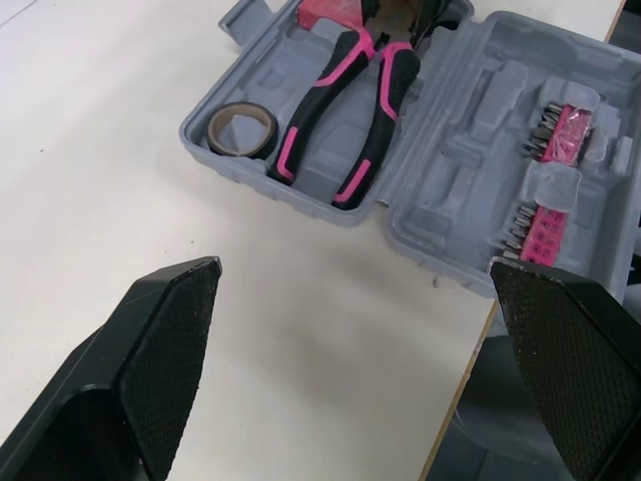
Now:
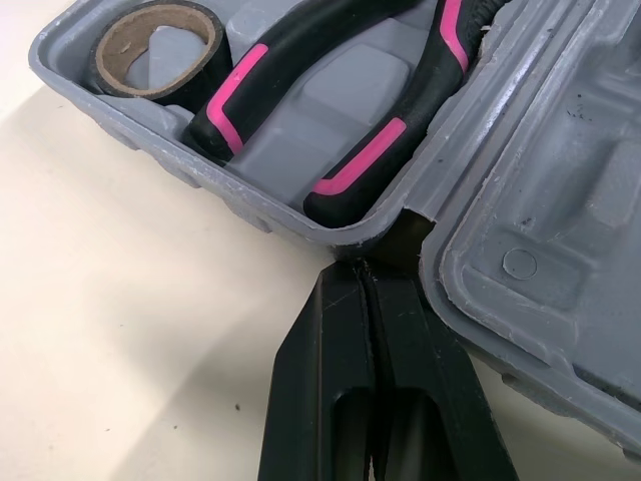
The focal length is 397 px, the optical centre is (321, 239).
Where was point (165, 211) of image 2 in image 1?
[177, 151]
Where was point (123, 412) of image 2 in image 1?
[167, 230]
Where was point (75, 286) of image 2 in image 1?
[137, 184]
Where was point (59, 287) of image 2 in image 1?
[129, 185]
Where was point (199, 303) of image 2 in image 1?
[197, 187]
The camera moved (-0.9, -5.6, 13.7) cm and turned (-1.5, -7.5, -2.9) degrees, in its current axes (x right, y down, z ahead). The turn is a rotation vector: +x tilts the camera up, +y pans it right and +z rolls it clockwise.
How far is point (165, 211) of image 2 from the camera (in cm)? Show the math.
Match in image 1: (177, 151)
Lens distortion: small
Without the rotation = (177, 151) rotated by (1.5, 7.5, 2.9) degrees = (237, 138)
Shift in y = 138 - 211 = -73 px
Pixels from centre = 138 - 239 = -101 px
Depth = (focal length * move down - pixels from centre * move ahead) / shift = (397 * (-5.6) - (-101) * 13.7) / (-73) = (-2223.2 - (-1383.7)) / (-73) = -839.5 / (-73) = 11.5 cm
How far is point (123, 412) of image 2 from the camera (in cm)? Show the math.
Match in image 1: (167, 230)
Lens distortion: small
Without the rotation = (167, 230) rotated by (1.5, 7.5, 2.9) degrees = (225, 214)
Shift in y = 214 - 412 = -198 px
Pixels from centre = 214 - 239 = -25 px
Depth = (focal length * move down - pixels from centre * move ahead) / shift = (397 * (-5.6) - (-25) * 13.7) / (-198) = (-2223.2 - (-342.5)) / (-198) = -1880.7 / (-198) = 9.5 cm
